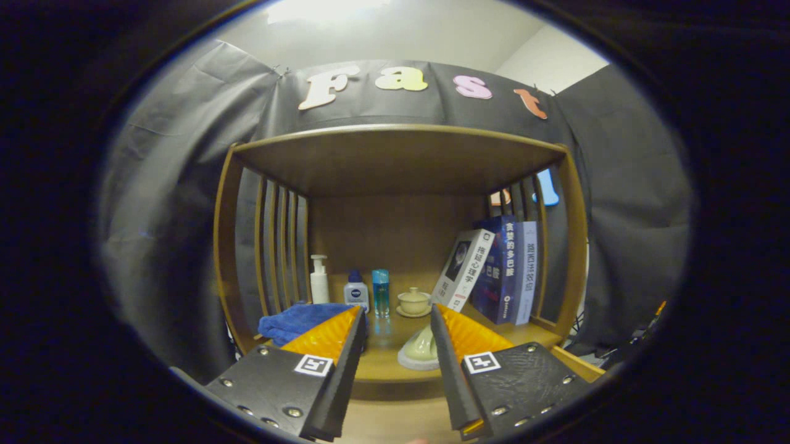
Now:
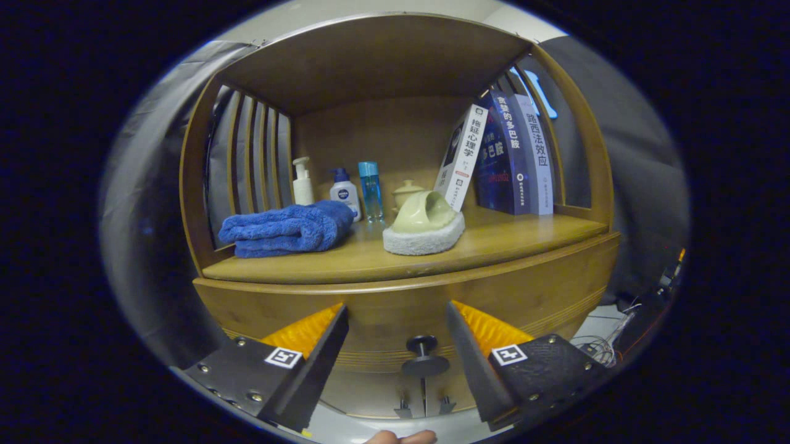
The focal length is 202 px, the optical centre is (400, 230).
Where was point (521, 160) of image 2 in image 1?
[511, 286]
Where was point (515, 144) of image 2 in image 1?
[509, 272]
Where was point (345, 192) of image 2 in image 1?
[358, 292]
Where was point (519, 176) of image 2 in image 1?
[507, 298]
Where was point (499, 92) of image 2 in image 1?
[510, 216]
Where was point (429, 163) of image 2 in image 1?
[433, 264]
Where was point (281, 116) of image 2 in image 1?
[300, 198]
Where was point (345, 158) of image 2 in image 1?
[358, 251]
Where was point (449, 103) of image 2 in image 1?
[460, 203]
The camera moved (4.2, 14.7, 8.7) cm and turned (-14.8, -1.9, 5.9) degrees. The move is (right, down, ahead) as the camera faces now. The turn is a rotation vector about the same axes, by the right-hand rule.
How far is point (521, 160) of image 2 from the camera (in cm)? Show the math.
Same point in image 1: (511, 286)
Lens distortion: too large to triangulate
Depth ~ 28.3 cm
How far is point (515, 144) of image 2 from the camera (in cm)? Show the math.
Same point in image 1: (509, 272)
Lens distortion: too large to triangulate
Depth ~ 27.7 cm
